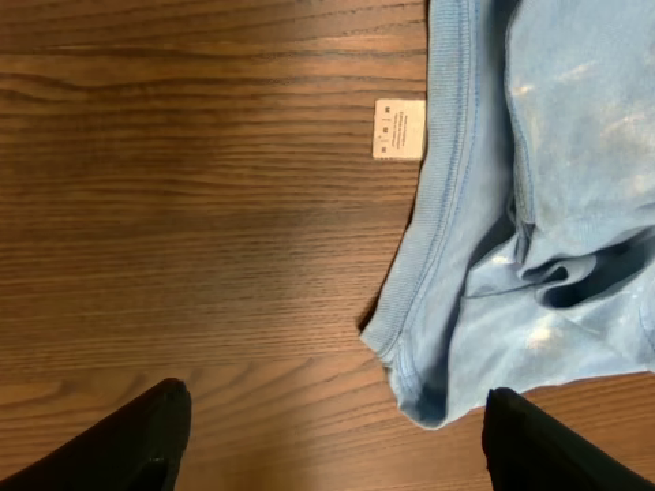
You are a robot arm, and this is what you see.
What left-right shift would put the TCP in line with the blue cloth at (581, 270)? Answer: Roughly 5.0in right for the blue cloth at (581, 270).
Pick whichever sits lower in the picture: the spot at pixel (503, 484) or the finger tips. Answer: The spot at pixel (503, 484) is lower in the picture.
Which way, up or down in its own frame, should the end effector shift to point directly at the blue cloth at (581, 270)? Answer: You'd move down.
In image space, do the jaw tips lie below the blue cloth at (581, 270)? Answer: Yes.
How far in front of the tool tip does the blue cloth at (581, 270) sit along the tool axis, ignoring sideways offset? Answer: Around 5.1in forward.
